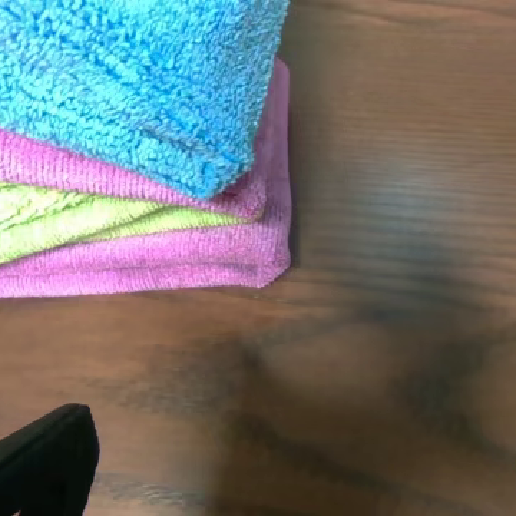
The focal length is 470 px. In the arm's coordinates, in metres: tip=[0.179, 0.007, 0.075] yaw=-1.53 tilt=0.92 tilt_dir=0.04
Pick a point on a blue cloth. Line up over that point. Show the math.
Blue cloth: at (126, 79)
Where the gripper would land: (297, 454)
Offset right in the image ≈ -0.039 m
Offset up in the image ≈ 0.071 m
Image right, in the arm's axes = (cos(yaw), sin(yaw)) = (cos(-1.53), sin(-1.53)) = (0.041, -0.999)
Image up, in the arm's axes = (-sin(yaw), cos(yaw)) = (0.999, 0.041)
Move = offset right × image right + offset up × image up = -0.039 × (0.041, -0.999) + 0.071 × (0.999, 0.041) = (0.069, 0.042) m
Target = tip + move = (0.179, 0.007) + (0.069, 0.042) = (0.248, 0.049) m
Distance to move = √(0.069² + 0.042²) = 0.081 m
Lined up before moving (within 0.02 m)? 0.081 ≥ 0.02, so no
